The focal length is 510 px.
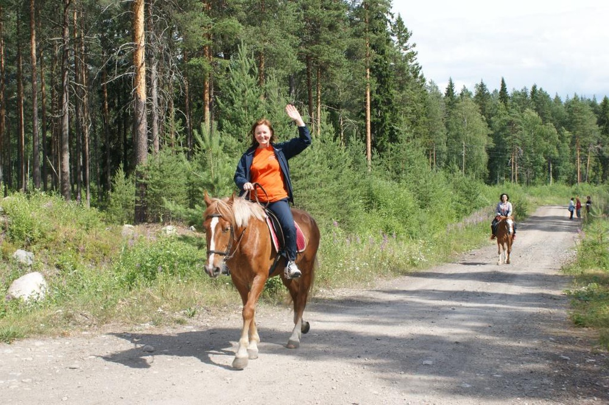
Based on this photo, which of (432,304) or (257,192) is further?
(432,304)

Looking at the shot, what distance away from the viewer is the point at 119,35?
3581 cm

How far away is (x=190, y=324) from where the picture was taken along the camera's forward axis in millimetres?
7832

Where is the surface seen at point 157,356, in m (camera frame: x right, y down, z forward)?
(-1.73, 1.81, 6.00)

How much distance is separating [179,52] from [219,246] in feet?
83.0

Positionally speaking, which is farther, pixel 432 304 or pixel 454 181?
pixel 454 181

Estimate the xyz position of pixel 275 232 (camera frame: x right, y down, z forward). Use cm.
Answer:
(-37, 38, 652)

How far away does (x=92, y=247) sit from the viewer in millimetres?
14461

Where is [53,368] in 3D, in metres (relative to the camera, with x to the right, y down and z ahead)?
(-2.72, 1.80, 5.53)

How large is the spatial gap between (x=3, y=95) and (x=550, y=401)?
43.6 metres

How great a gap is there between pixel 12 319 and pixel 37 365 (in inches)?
81.8

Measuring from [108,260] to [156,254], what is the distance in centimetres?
448

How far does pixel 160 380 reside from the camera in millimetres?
5180

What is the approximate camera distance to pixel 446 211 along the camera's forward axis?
101ft

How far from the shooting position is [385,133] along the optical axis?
141ft

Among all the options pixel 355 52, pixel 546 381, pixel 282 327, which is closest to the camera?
pixel 546 381

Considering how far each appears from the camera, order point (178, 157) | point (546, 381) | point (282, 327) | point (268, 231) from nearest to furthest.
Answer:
point (546, 381) → point (268, 231) → point (282, 327) → point (178, 157)

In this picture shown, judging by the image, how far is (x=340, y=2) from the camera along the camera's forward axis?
36.3 metres

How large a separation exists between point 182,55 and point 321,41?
941 centimetres

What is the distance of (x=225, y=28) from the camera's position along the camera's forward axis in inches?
1008

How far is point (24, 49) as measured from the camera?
37.1m

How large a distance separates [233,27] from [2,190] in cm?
1432
